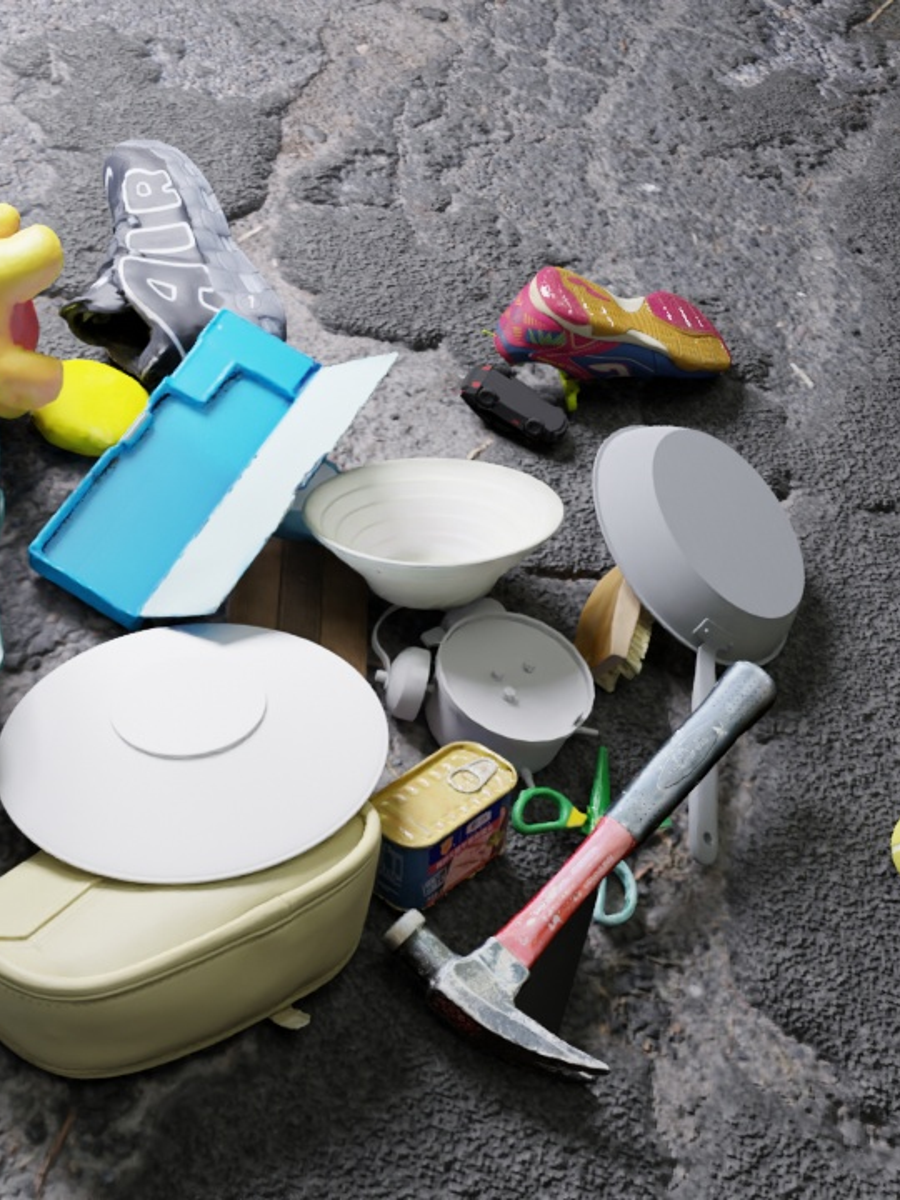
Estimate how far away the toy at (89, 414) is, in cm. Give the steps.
Opposite edges: (113, 366), (64, 450)
Actual size ~ 7.1 cm
Size in pixels = sqrt((113 - 64)**2 + (450 - 366)**2) = 97 px
Focal length ~ 1530 px
Depth = focal length * actual size / size in pixels = 1530 * 7.1 / 97 = 112.0 cm
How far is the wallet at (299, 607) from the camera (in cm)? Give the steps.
Opposite edges: (228, 597), (368, 653)
Actual size ~ 10.3 cm
Size in pixels = sqrt((368 - 228)**2 + (653 - 597)**2) = 151 px
Depth = focal length * actual size / size in pixels = 1530 * 10.3 / 151 = 104.4 cm
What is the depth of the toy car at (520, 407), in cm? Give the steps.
Opposite edges: (466, 375), (559, 442)
Actual size ~ 9.1 cm
Size in pixels = sqrt((559 - 466)**2 + (442 - 375)**2) = 115 px
Depth = focal length * actual size / size in pixels = 1530 * 9.1 / 115 = 121.1 cm
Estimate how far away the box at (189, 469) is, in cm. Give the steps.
Opposite edges: (31, 566), (394, 356)
Actual size ~ 28.6 cm
Size in pixels = sqrt((394 - 31)**2 + (566 - 356)**2) = 419 px
Depth = focal length * actual size / size in pixels = 1530 * 28.6 / 419 = 104.4 cm
